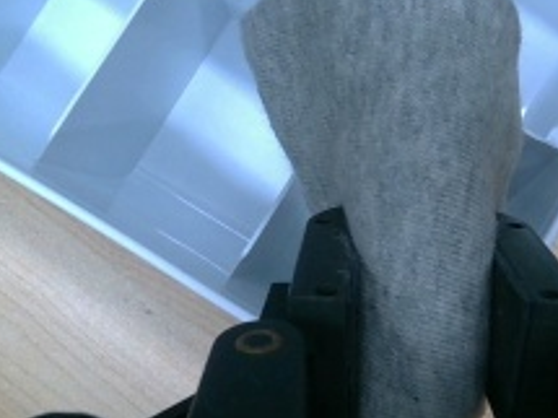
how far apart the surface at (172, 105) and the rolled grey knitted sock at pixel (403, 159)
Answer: 5.9 inches
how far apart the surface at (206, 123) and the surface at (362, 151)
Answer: 5.4 inches
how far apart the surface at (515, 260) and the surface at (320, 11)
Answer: 1.9 inches
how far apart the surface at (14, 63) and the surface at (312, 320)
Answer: 7.7 inches
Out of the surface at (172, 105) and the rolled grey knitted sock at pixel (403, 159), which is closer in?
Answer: the rolled grey knitted sock at pixel (403, 159)
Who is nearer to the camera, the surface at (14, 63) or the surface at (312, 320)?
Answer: the surface at (312, 320)
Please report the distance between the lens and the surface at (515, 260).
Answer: 3.1 inches
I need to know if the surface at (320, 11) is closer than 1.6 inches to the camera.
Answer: no
